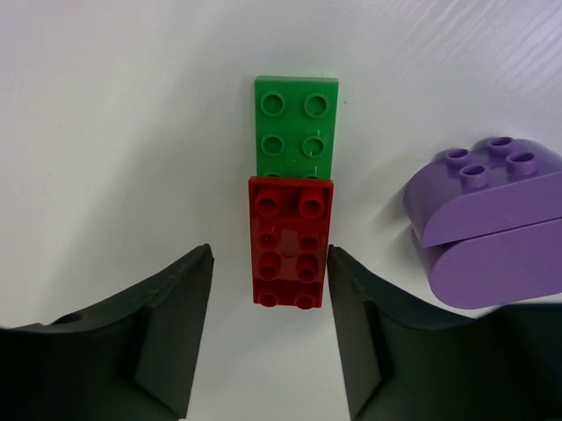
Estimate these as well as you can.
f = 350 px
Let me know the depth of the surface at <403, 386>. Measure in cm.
6.2
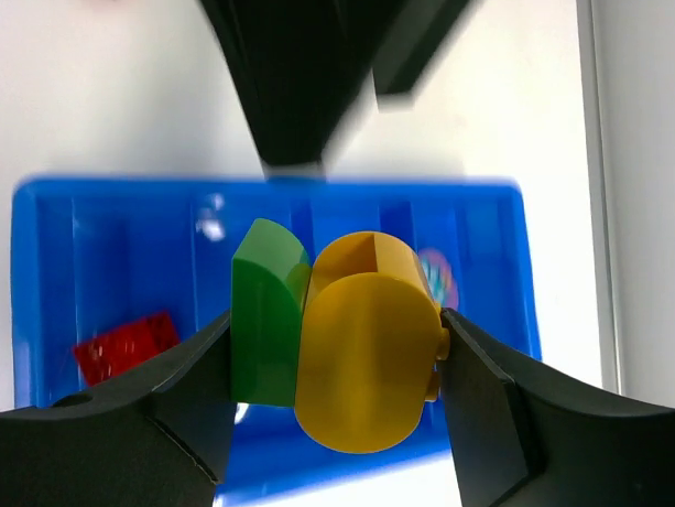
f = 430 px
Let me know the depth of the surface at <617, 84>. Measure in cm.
51.9
